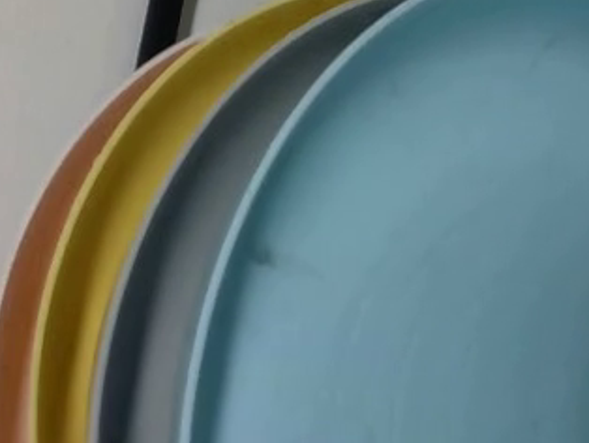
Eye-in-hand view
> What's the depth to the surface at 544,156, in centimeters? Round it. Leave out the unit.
25
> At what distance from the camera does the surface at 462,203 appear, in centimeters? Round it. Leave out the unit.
24
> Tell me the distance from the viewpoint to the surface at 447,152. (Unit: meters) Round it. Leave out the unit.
0.24
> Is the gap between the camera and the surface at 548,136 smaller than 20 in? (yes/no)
yes
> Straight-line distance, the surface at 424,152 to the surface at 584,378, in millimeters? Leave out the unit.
65
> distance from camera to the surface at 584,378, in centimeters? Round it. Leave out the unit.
25
